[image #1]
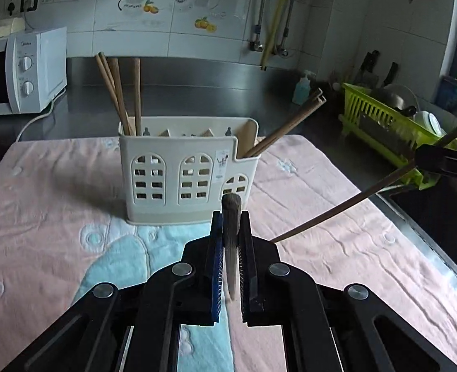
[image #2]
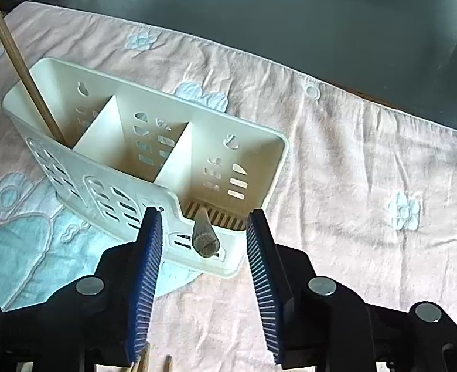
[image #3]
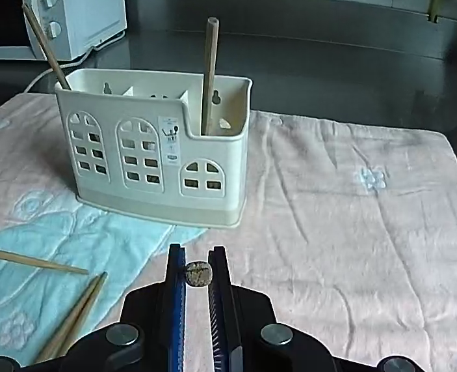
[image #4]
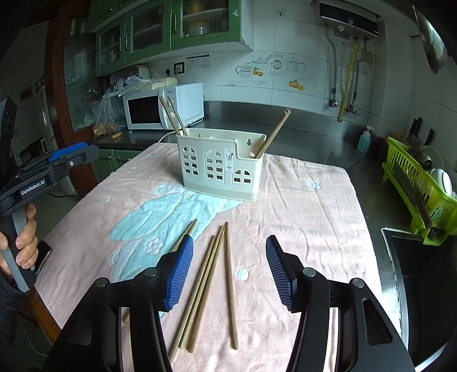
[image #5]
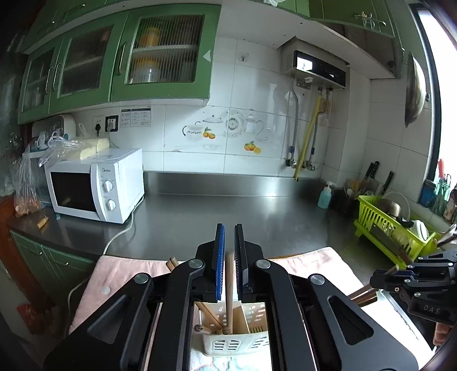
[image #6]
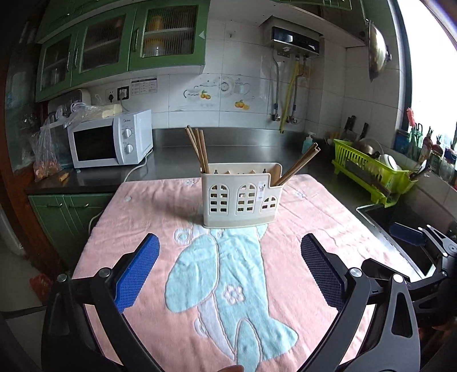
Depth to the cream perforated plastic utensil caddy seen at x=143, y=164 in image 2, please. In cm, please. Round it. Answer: 30 cm.
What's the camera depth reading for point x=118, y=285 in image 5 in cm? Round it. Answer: 33 cm.
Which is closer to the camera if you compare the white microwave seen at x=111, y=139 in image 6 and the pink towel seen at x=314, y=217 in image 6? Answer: The pink towel.
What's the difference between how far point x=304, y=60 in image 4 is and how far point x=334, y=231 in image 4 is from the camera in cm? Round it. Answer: 41 cm.
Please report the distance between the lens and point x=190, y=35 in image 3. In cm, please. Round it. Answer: 108 cm.
